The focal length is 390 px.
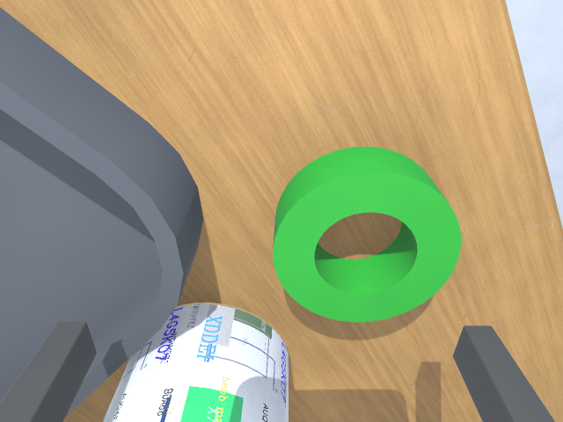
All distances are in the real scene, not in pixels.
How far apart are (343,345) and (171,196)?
4.12 inches

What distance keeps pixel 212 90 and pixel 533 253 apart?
0.419 ft

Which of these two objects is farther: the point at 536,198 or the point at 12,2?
the point at 536,198

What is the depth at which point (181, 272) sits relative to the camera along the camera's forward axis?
0.372ft

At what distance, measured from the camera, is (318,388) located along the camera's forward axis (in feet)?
0.61

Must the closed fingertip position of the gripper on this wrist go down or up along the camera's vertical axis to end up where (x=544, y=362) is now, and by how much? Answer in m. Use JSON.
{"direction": "down", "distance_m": 0.030}

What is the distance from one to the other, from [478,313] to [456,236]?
0.199 ft

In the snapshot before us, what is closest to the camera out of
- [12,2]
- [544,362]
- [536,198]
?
[12,2]

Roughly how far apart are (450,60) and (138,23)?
88 millimetres

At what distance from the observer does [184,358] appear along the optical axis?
0.13 metres

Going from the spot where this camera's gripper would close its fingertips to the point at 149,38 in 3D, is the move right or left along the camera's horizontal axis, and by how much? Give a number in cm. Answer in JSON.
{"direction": "left", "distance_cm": 3.5}

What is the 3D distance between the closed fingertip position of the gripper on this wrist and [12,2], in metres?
0.12

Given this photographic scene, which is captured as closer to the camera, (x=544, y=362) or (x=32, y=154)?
(x=32, y=154)

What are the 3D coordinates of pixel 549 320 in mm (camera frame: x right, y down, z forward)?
(110, 45, 161)

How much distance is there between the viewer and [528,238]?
140 mm

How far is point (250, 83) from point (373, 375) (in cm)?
14.2

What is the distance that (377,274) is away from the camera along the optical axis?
0.14m

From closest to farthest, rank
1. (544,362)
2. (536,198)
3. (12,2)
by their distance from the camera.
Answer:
1. (12,2)
2. (536,198)
3. (544,362)

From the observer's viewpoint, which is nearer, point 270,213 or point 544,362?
point 270,213

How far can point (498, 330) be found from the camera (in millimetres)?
164

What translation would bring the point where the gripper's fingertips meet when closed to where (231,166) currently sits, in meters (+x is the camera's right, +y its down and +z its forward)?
(-0.015, -0.052, 0.016)

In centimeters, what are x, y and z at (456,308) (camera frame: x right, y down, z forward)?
(7.1, 4.0, 15.8)

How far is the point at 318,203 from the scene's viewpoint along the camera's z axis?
113mm

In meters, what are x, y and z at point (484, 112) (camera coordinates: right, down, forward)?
(0.061, -0.030, 0.118)

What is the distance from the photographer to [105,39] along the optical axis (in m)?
0.11

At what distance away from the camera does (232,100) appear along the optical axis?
11.8 centimetres

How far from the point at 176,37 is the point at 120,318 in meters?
0.11
